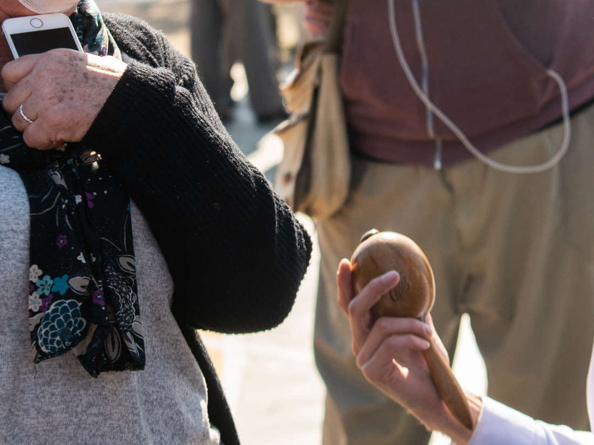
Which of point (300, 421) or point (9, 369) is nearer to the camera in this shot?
point (9, 369)

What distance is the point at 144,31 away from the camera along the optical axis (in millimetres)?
2133

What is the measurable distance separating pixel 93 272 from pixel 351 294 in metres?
0.40

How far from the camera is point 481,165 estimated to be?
10.1 feet

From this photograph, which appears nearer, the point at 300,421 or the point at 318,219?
the point at 318,219

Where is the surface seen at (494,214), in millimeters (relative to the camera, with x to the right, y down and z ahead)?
(504, -19, 3096)

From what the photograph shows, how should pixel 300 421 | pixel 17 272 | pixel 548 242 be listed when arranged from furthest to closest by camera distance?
pixel 300 421 → pixel 548 242 → pixel 17 272

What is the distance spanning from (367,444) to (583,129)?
0.98 m

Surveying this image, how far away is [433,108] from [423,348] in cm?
124

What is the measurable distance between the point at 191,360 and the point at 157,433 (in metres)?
0.15

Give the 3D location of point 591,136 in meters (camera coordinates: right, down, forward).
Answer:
(0.76, -0.22, 3.07)

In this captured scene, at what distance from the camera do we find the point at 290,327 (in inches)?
205

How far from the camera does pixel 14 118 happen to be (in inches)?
70.3

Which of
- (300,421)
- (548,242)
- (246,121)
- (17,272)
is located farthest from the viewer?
(246,121)

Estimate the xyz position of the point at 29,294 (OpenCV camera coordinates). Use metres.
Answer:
(-0.35, 0.09, 1.73)

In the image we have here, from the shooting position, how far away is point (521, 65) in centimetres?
299

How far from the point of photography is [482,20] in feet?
9.80

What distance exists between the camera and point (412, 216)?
123 inches

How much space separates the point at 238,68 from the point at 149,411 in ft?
29.1

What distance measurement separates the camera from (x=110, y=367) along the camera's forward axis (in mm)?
1759

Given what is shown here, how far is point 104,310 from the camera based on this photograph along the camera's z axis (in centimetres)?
175

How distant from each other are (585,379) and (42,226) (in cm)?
183

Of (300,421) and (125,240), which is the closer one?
(125,240)
